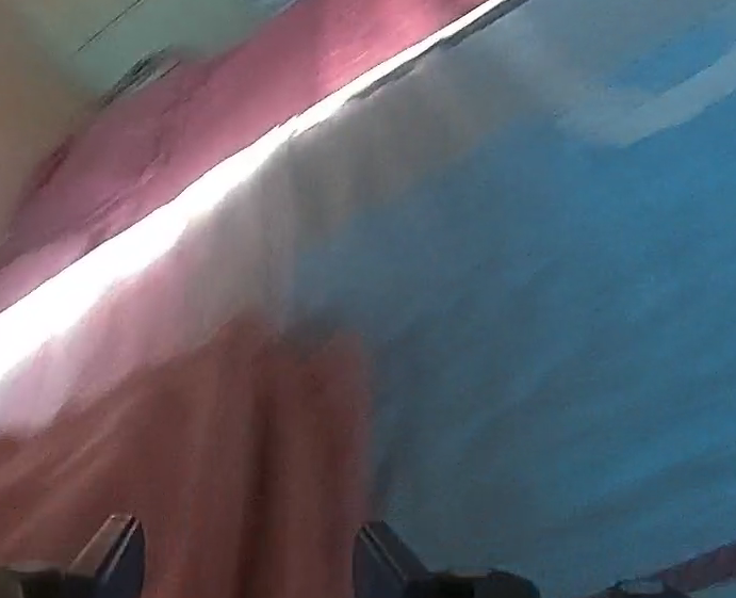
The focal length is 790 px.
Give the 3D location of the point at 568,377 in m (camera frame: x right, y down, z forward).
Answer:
(0.066, 0.025, 0.254)

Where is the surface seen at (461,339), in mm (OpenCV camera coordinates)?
(35, 15, 297)

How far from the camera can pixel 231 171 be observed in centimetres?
53.2

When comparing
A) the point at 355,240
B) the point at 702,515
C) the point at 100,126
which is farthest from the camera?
the point at 100,126

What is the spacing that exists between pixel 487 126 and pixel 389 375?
147 mm

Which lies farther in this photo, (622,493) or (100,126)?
(100,126)

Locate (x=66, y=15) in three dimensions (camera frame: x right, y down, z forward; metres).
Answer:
(-1.016, -1.008, 2.505)

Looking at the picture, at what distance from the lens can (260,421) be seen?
31.5 centimetres

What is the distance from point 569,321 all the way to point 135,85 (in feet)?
7.991

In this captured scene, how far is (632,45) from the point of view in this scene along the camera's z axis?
13.96 inches

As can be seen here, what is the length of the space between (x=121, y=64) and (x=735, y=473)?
2763mm

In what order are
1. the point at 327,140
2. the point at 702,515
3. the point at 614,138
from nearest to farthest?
the point at 702,515 → the point at 614,138 → the point at 327,140

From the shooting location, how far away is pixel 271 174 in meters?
0.490

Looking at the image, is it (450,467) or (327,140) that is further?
(327,140)

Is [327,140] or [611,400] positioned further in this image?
[327,140]

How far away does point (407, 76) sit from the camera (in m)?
0.470

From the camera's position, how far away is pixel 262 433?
0.311 m

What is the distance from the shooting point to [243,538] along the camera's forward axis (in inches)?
10.74

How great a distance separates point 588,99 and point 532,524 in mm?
207

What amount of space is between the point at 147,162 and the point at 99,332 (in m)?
1.289

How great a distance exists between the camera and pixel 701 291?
0.795 feet

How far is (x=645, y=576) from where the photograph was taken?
19.2 cm

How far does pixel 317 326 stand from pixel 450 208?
0.080 meters
